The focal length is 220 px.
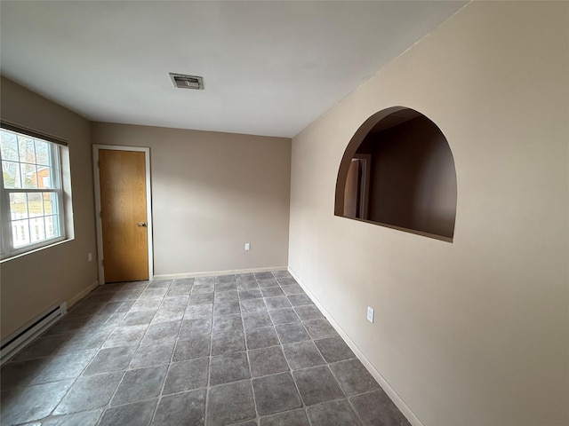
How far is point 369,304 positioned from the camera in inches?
71.2

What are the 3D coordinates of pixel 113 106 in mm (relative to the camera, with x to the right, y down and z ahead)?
(-1916, -1199, 2496)

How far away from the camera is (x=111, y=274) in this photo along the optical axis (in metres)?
3.33

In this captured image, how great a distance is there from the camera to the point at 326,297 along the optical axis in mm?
2564

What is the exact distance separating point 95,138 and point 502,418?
4.57 metres

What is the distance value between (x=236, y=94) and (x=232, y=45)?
2.37 feet

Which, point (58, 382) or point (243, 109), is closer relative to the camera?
point (58, 382)

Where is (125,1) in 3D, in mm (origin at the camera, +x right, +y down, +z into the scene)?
(-787, -1051, 1105)

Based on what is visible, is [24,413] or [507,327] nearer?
[507,327]

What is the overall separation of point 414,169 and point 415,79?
1.95 metres

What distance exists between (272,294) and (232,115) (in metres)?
2.41

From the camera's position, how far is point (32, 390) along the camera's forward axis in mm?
1548

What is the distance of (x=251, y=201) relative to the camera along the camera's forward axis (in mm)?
3766

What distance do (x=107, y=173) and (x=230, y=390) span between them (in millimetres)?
3214

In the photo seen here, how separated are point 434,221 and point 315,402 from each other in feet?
7.74

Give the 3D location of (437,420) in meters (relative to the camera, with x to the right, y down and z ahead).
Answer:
(0.85, 1.15, 1.24)

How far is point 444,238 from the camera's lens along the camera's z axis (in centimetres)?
124

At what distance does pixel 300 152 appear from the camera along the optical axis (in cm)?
338

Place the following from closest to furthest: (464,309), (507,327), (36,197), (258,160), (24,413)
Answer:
1. (507,327)
2. (464,309)
3. (24,413)
4. (36,197)
5. (258,160)

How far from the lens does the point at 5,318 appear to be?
183cm

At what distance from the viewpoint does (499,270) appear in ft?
3.14

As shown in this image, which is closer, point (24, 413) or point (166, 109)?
point (24, 413)

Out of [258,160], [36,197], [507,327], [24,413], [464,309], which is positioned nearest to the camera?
[507,327]
